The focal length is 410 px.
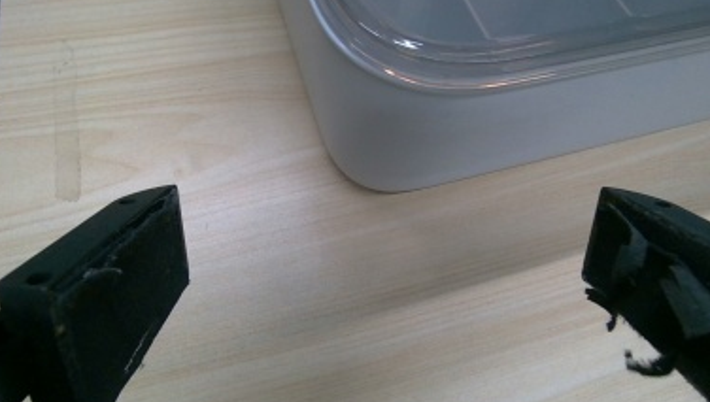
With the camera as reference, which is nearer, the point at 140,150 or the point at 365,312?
the point at 365,312

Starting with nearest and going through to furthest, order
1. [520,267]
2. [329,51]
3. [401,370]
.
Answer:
[329,51], [401,370], [520,267]

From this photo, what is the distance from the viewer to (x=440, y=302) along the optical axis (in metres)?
0.162

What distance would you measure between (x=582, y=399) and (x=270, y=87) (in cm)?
18.6

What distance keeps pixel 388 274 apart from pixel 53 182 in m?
0.144

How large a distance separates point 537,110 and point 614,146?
93 millimetres

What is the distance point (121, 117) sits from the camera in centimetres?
18.5

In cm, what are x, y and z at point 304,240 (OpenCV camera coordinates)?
(-2.0, 1.6, 16.8)

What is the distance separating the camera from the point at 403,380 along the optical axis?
0.150 metres

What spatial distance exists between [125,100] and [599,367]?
231mm

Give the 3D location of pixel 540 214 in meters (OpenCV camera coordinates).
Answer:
(0.083, 0.006, 0.182)

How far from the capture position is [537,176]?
190 mm

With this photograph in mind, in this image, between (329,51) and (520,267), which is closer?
(329,51)

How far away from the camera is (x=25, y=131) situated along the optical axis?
7.02 inches

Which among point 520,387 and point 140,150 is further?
point 140,150

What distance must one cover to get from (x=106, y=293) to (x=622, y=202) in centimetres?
9.7

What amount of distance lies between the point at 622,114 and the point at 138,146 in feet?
0.661

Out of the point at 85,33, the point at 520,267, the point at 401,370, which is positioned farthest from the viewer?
the point at 85,33

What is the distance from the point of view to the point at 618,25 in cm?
12.0

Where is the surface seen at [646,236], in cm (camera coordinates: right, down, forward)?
(5.6, 0.7, 7.8)

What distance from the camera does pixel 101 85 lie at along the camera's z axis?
0.191 m

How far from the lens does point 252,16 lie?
21.7cm

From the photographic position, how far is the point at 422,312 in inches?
6.31
